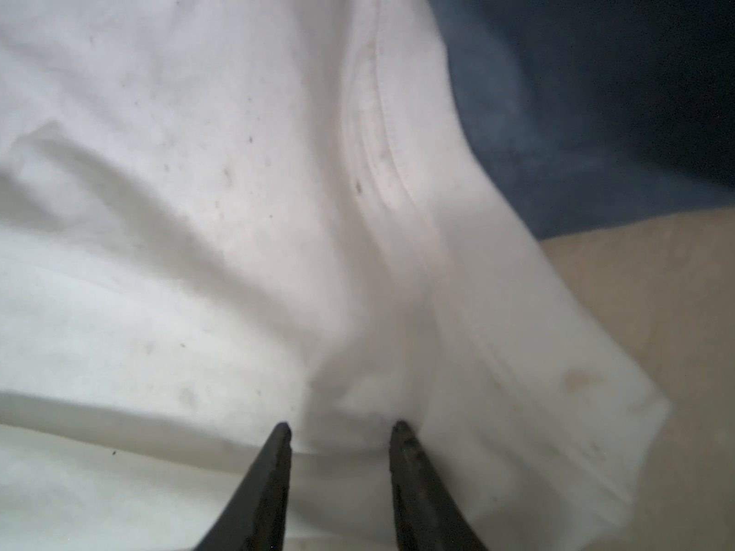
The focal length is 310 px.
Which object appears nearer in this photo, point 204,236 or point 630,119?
point 630,119

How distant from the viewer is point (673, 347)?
8.4cm

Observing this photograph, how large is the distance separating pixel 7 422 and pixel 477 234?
186 millimetres

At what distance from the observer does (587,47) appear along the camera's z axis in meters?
0.076

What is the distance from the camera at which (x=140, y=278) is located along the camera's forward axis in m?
0.102

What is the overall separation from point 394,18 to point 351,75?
1.8 centimetres

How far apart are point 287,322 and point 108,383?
73mm

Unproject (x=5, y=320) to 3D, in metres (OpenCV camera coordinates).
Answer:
(-0.144, 0.017, 0.111)

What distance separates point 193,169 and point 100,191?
3.9 centimetres

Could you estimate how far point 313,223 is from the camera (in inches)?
3.79

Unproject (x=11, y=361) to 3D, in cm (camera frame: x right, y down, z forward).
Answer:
(-14.0, 3.2, 11.0)

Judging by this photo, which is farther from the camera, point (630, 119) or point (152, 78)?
point (152, 78)

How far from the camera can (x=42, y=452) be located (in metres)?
0.109

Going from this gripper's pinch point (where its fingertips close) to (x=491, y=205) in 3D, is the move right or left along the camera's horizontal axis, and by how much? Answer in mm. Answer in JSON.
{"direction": "right", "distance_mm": 43}

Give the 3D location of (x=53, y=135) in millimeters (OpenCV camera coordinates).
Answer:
(-122, -51, 109)

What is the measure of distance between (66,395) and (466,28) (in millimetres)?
175

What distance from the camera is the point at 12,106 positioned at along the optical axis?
11.4 cm

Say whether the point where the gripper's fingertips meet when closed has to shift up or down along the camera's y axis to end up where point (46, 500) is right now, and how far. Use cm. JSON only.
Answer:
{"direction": "down", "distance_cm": 3.1}

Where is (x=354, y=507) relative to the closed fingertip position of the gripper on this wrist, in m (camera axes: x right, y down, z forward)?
(0.005, 0.018, 0.004)

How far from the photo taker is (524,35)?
7.8 centimetres

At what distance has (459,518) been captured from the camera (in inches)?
2.54

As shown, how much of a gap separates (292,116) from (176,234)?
5.4cm

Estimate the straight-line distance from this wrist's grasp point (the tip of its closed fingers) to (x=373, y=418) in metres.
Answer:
0.014

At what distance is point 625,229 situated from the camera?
84 millimetres

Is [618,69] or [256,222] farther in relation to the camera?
[256,222]
